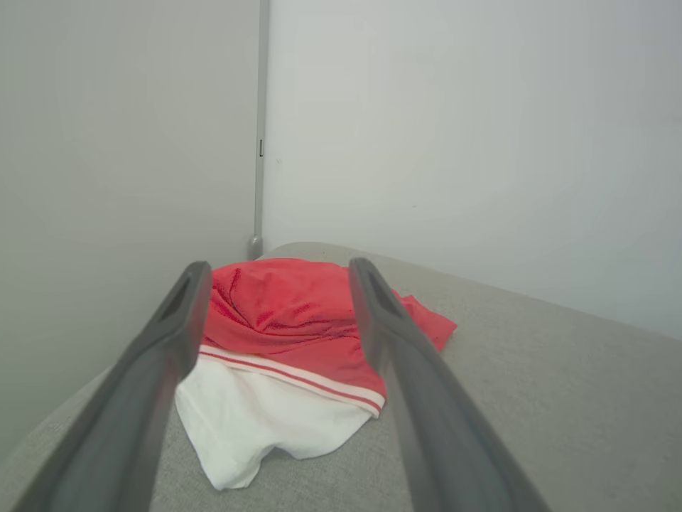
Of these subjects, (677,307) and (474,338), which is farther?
(677,307)

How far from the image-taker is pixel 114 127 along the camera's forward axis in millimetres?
409

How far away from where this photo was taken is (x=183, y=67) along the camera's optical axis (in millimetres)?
490

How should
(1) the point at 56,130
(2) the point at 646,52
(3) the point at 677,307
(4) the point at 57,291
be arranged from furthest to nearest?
(3) the point at 677,307, (2) the point at 646,52, (4) the point at 57,291, (1) the point at 56,130

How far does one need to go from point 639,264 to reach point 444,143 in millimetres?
356

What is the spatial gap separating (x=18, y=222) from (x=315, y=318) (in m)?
0.338

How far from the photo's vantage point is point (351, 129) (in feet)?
2.211

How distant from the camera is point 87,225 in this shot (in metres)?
0.408

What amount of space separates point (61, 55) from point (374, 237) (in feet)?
1.906

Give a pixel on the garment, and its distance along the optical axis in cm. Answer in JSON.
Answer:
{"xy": [284, 319], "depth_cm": 29.8}

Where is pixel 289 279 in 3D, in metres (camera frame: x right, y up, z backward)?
(-0.053, -0.024, -0.352)

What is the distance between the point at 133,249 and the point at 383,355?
51.5 centimetres

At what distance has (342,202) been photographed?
0.736 meters

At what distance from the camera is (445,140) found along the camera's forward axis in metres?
0.626

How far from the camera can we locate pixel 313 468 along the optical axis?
0.775 feet

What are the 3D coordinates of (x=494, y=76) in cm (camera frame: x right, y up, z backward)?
(24.0, 28.2, -56.7)

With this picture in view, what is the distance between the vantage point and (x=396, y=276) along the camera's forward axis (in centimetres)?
49.3

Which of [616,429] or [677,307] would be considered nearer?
[616,429]
